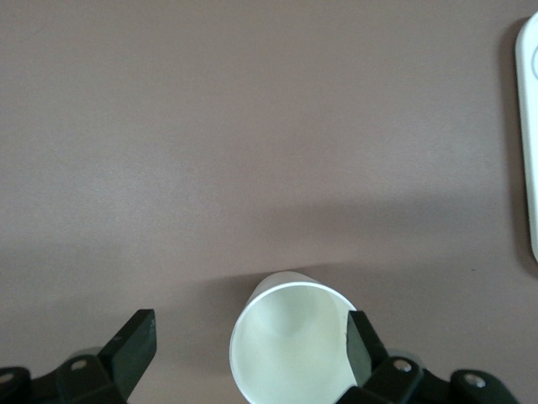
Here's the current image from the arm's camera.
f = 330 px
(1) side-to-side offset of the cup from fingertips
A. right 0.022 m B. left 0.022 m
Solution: A
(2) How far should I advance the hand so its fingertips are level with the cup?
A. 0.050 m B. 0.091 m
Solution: B
